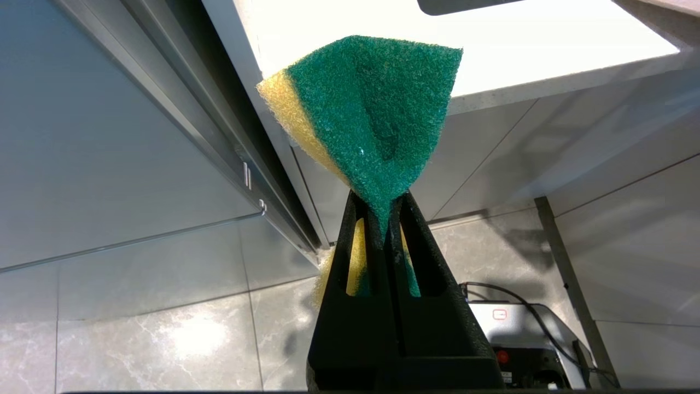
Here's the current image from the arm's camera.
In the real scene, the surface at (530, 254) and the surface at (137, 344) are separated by 1240 millimetres, point to point.
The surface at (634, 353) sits 915 millimetres from the camera.
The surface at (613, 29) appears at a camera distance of 377 millimetres.
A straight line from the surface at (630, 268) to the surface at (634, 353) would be 244 millimetres long.
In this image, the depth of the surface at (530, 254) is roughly 1150 millimetres.
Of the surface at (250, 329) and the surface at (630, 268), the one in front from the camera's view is the surface at (630, 268).
